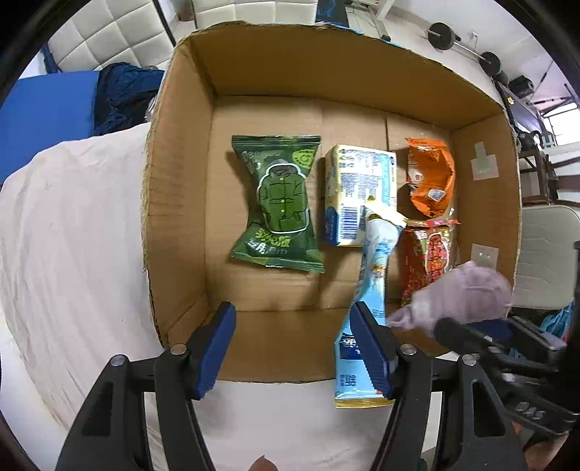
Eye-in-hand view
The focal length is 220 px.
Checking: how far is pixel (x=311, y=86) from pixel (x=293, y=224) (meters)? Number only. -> 0.146
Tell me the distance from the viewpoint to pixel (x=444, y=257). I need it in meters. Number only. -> 0.207
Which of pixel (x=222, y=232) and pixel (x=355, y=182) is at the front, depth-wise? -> pixel (x=355, y=182)
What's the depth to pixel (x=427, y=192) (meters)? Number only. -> 0.191
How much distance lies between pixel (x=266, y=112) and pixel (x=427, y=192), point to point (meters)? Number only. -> 0.185
